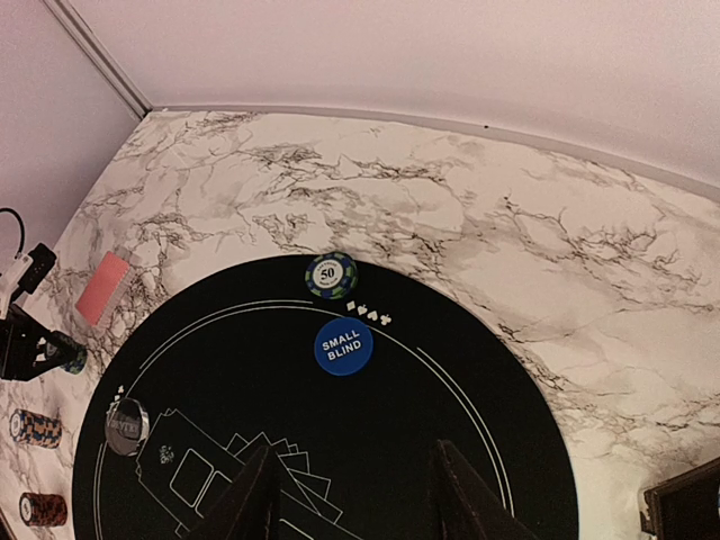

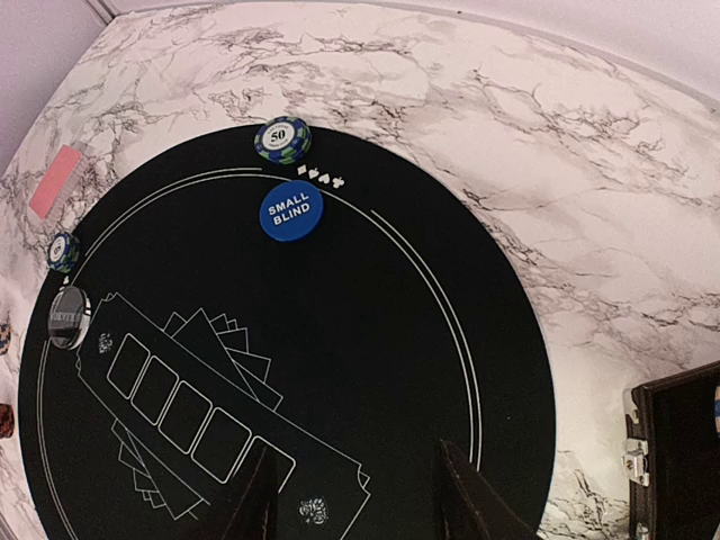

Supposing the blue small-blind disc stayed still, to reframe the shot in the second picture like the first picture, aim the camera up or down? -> up
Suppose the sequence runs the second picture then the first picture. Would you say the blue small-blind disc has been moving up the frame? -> no
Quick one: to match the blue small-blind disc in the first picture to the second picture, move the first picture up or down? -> up
